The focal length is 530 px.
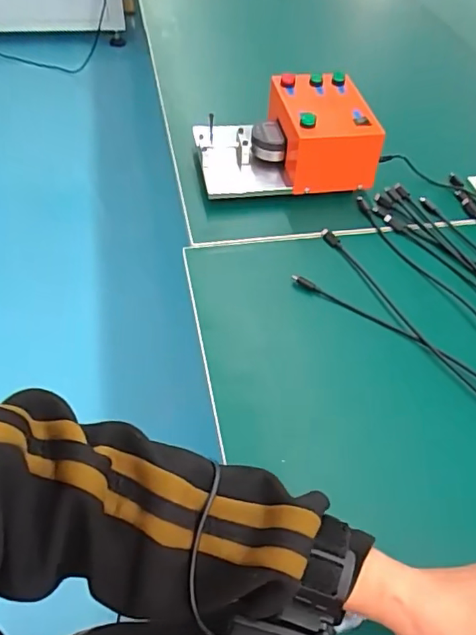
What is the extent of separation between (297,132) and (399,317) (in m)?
0.254

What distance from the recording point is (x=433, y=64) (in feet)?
4.727

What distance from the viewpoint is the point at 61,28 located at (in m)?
2.534

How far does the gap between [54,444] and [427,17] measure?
4.666 ft

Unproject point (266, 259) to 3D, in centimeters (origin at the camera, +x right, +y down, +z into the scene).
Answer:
(3.5, -6.4, 61.3)

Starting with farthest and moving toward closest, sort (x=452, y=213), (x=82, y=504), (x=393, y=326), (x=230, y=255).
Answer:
(x=452, y=213) → (x=230, y=255) → (x=393, y=326) → (x=82, y=504)

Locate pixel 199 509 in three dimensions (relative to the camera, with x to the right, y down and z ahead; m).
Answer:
(-0.022, 0.114, 0.306)

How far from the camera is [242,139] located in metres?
0.688

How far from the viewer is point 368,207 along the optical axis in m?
0.672

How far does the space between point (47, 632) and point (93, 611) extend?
0.046 meters

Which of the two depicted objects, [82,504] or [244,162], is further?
[244,162]

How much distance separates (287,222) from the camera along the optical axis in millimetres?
655

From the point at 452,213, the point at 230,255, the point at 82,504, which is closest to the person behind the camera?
the point at 82,504

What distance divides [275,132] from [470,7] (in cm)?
98.0

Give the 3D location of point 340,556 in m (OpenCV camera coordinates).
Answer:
(0.060, 0.140, 0.298)

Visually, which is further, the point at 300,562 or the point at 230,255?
the point at 230,255

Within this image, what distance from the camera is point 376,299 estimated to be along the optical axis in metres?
0.568

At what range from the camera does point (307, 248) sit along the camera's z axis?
62.6cm

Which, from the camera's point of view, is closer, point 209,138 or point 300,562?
point 300,562

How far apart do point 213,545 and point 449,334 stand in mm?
345

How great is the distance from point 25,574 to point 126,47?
277.3 cm

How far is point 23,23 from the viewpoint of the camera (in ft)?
8.150

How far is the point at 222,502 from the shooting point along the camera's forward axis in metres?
0.309
